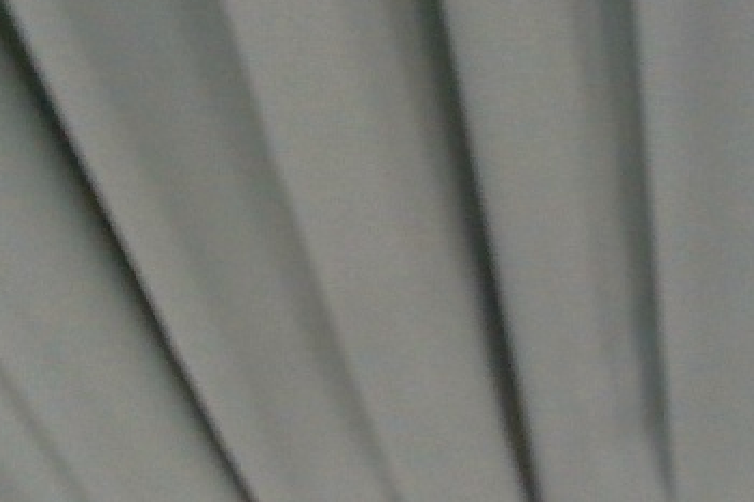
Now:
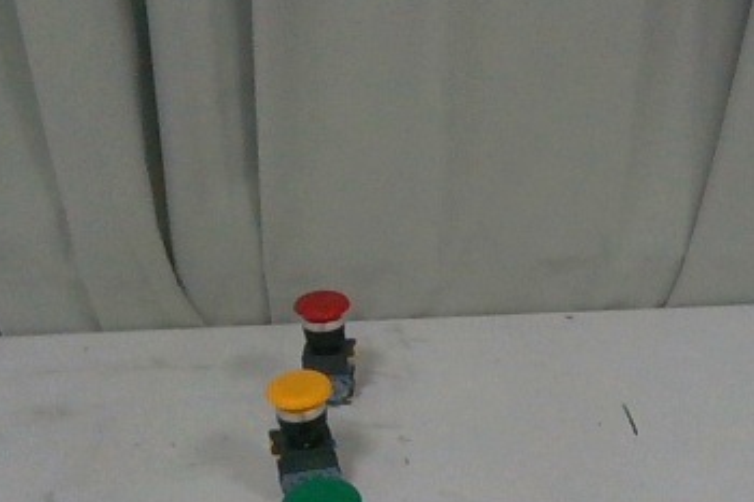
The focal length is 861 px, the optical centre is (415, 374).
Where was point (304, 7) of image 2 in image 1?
[732, 190]
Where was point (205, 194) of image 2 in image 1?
[589, 458]
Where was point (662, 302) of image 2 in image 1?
out of view
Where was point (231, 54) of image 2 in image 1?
[617, 275]
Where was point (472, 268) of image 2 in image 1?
out of view
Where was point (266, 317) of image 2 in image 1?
out of view
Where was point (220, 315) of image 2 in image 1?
out of view
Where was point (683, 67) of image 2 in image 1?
out of view
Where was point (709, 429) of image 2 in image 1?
out of view
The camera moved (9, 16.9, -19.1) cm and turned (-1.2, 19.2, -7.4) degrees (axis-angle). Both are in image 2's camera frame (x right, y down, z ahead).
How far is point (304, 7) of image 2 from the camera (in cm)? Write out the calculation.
Same point in image 1: (732, 190)
Lens distortion: small
Corrected for the turn = (732, 190) rotated by (1.2, -19.2, 7.4) degrees = (452, 206)
Shift in y = 206 - 7 = 199 px
Pixels from centre = 206 - 374 = -168 px
Depth = (focal length * move down - pixels from centre * move ahead) / shift = (861 * 16.9 - (-168) * (-19.1)) / 199 = (14550.9 - 3208.8) / 199 = 11342.1 / 199 = 57.0 cm
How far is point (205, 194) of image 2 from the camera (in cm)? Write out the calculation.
Same point in image 1: (589, 458)
Lens distortion: small
Corrected for the turn = (589, 458) rotated by (1.2, -19.2, 7.4) degrees = (287, 442)
Shift in y = 442 - 194 = 248 px
Pixels from centre = 442 - 374 = 68 px
Depth = (focal length * move down - pixels from centre * move ahead) / shift = (861 * 16.9 - 68 * (-19.1)) / 248 = (14550.9 - (-1298.8)) / 248 = 15849.7 / 248 = 63.9 cm
